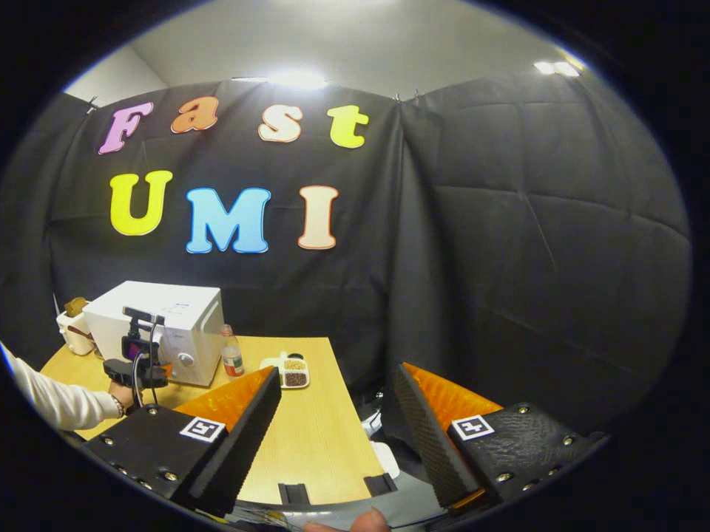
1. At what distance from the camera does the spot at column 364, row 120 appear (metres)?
about 0.951 metres
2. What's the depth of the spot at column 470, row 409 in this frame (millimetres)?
about 82 millimetres
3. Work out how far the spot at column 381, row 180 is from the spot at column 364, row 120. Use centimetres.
about 37.8 centimetres
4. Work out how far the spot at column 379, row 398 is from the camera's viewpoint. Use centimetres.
about 118.8 centimetres
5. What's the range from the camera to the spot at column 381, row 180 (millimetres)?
about 989 millimetres
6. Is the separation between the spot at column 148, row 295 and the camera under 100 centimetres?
yes
